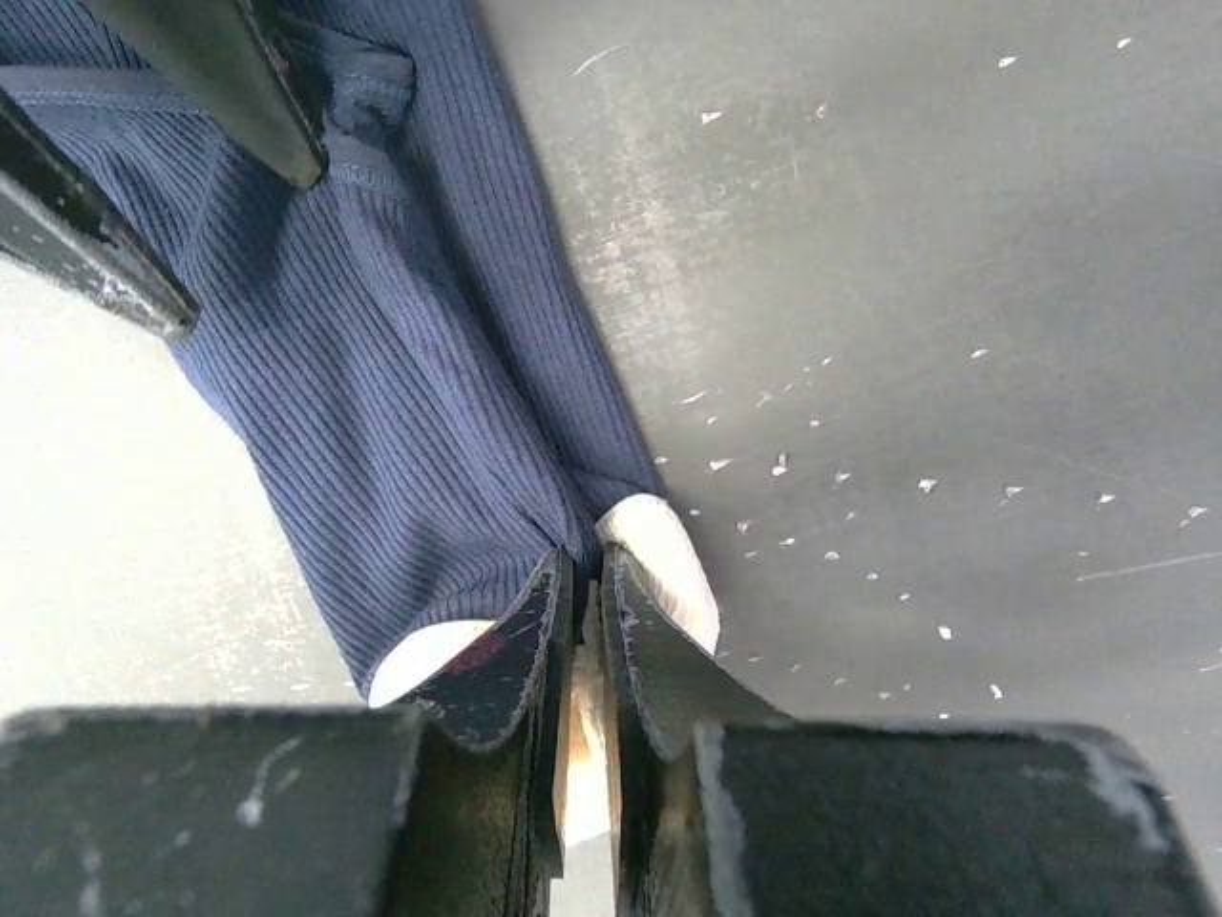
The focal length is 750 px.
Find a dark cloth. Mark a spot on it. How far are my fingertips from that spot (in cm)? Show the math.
Where the fingertips would meet: at (592, 566), depth ≈ 14.9 cm
Dark cloth: at (396, 352), depth ≈ 15.0 cm
Forward = object depth - fingertip depth = 15.0 - 14.9 = 0.1 cm
Right of the fingertips ≈ -3.9 cm
Down from the fingertips ≈ -4.3 cm
Straight-line distance = √(forward² + right² + down²) = √(0.1² + (-3.9)² + (-4.3)²) = 5.8 cm
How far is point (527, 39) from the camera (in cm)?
13.6
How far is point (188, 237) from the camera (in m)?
0.15
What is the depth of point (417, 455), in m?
0.15
